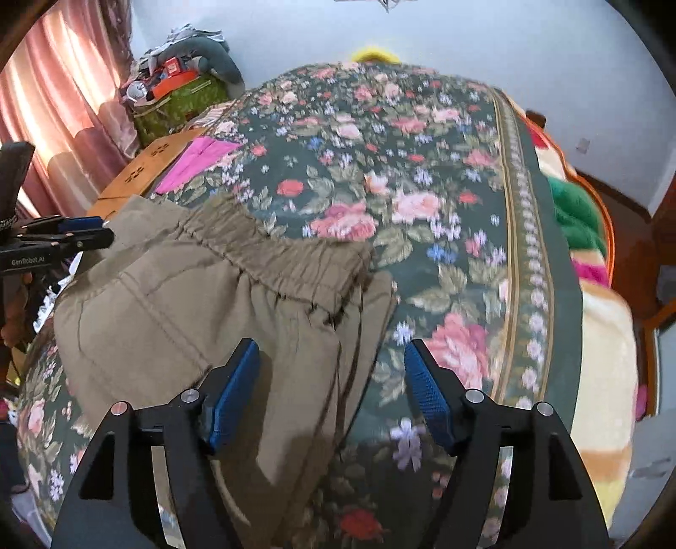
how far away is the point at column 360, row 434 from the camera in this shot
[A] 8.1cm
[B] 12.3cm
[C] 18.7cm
B
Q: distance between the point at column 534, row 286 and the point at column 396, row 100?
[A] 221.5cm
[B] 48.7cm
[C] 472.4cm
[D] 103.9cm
B
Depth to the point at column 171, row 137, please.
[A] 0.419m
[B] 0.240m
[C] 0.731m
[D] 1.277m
C
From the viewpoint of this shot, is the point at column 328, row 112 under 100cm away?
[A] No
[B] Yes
B
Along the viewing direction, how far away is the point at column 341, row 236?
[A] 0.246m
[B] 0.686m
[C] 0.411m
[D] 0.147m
A
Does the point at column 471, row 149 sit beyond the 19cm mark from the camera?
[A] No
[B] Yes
B
